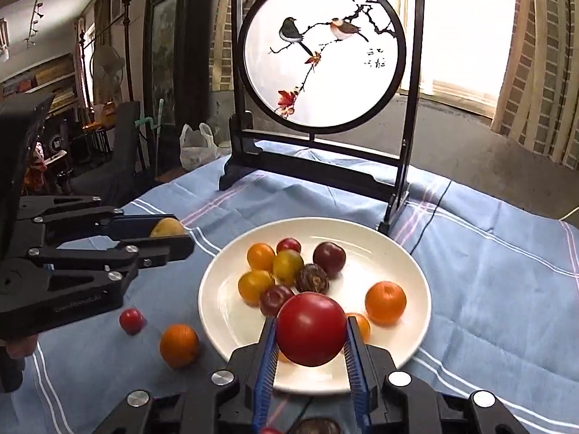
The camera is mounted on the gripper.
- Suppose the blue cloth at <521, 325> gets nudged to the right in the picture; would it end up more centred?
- no
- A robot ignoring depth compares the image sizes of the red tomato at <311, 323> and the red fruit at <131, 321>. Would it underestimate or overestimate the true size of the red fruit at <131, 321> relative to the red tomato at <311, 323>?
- underestimate
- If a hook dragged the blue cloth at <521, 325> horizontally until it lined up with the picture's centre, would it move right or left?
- left
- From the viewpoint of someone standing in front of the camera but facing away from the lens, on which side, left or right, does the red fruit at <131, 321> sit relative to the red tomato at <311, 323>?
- left
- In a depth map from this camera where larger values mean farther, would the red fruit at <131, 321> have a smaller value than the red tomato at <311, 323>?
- no
